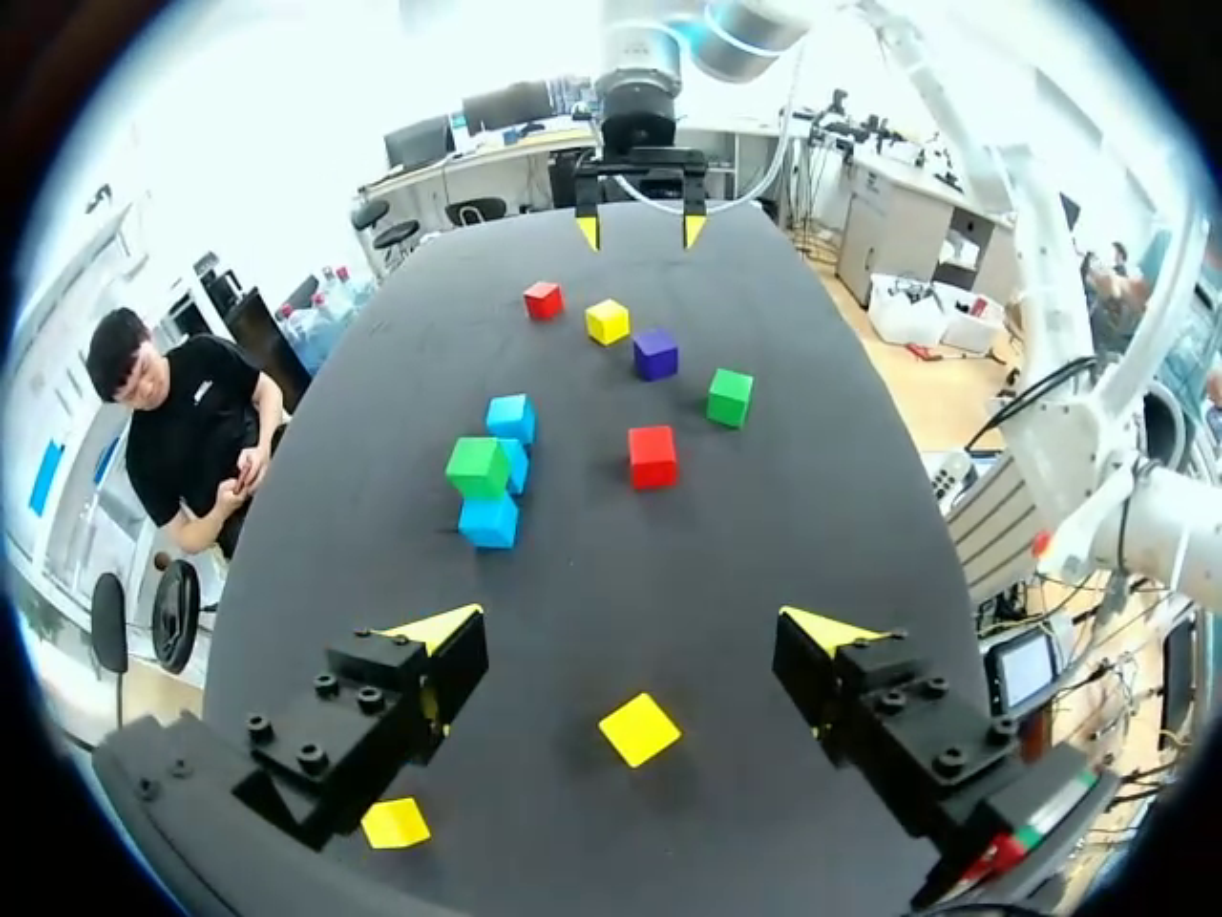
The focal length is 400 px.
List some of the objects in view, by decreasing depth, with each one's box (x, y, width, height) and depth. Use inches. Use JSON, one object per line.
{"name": "black stool", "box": [372, 220, 48, 49], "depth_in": 71.5}
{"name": "plastic water bottle", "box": [336, 266, 40, 49], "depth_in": 60.2}
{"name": "white plastic bin", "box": [867, 273, 80, 75], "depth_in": 57.3}
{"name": "black office chair", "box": [445, 197, 63, 30], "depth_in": 56.2}
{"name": "plastic water bottle", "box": [277, 304, 46, 72], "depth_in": 53.9}
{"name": "red cube", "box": [525, 281, 38, 40], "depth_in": 15.8}
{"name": "yellow cube", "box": [586, 300, 44, 46], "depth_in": 14.3}
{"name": "purple cube", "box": [632, 329, 46, 51], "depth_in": 12.9}
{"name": "blue cube", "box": [485, 394, 52, 51], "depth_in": 11.7}
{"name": "green cube", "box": [706, 369, 48, 59], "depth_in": 11.6}
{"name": "blue cube", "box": [498, 437, 31, 58], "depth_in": 11.2}
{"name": "red cube", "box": [628, 426, 50, 63], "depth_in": 10.6}
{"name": "blue cube", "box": [458, 495, 61, 53], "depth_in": 9.7}
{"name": "green cube", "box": [445, 437, 65, 64], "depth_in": 9.2}
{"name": "yellow cube", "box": [600, 693, 82, 75], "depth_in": 6.7}

